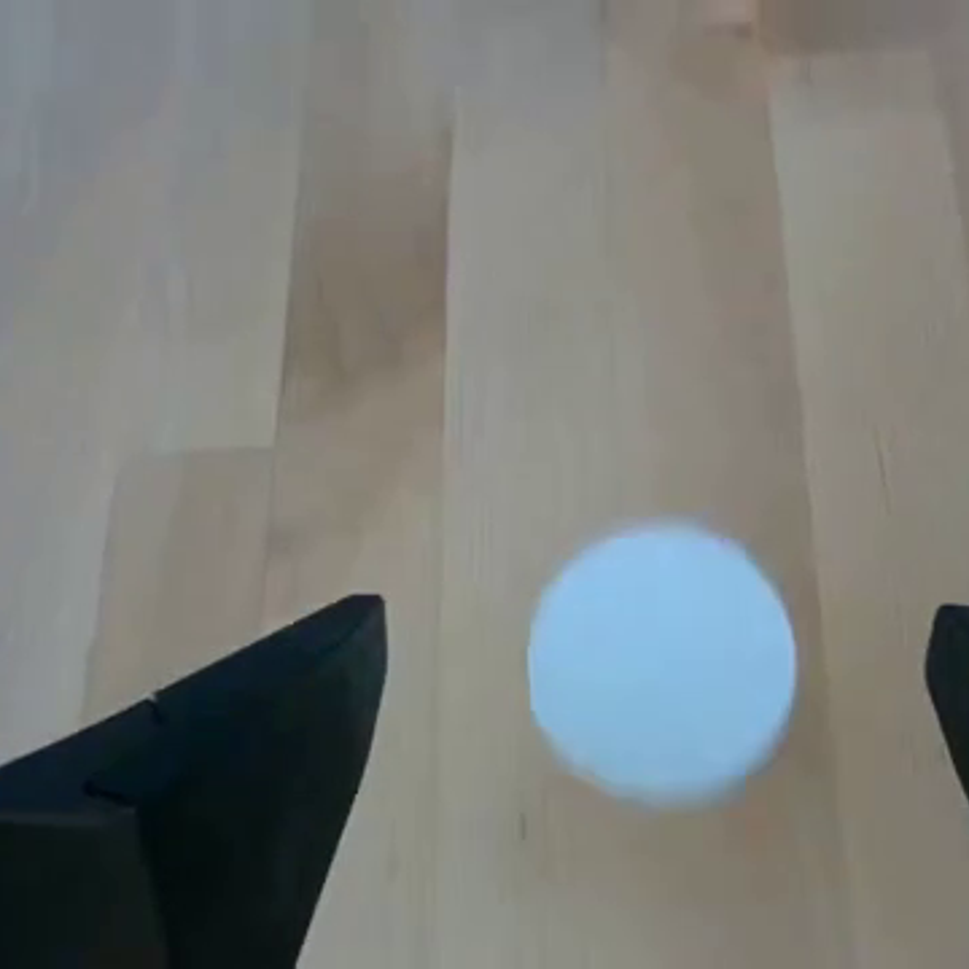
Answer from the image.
Query: Tell me if the white cap is wider than 0.07 m. Reply YES or NO.
Result: NO
